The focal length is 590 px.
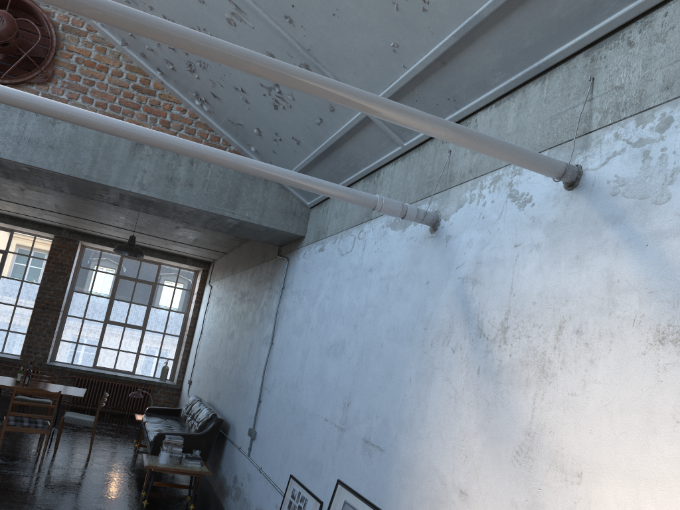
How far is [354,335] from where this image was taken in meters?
4.80

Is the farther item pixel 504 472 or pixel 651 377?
pixel 504 472

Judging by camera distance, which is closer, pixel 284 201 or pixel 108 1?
pixel 108 1

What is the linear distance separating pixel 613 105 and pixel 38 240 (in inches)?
565

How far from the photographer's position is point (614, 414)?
222 centimetres

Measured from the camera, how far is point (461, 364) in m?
3.26

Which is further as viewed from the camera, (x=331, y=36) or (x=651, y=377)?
(x=331, y=36)

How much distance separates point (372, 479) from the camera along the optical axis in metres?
3.92

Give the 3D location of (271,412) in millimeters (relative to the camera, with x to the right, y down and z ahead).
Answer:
(-763, 1744, 6541)

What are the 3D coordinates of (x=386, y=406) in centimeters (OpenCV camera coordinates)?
(32, 102, 398)

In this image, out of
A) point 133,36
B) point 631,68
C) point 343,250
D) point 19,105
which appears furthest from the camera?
point 133,36

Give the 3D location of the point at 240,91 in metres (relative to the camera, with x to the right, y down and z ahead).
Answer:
(-0.94, -1.56, 5.60)

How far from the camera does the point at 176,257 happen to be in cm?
1442

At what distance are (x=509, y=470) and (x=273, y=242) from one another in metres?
5.42

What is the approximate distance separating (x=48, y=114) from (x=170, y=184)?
331 cm

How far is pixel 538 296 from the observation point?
2.79 metres

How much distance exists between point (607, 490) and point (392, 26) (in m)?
2.77

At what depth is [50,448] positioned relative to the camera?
8.91m

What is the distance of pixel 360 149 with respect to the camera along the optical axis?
512 centimetres

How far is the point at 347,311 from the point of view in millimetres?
5081

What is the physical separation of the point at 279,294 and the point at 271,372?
104 cm

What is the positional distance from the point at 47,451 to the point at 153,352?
6156 millimetres

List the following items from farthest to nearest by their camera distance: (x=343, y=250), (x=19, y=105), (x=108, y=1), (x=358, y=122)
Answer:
(x=343, y=250), (x=358, y=122), (x=19, y=105), (x=108, y=1)
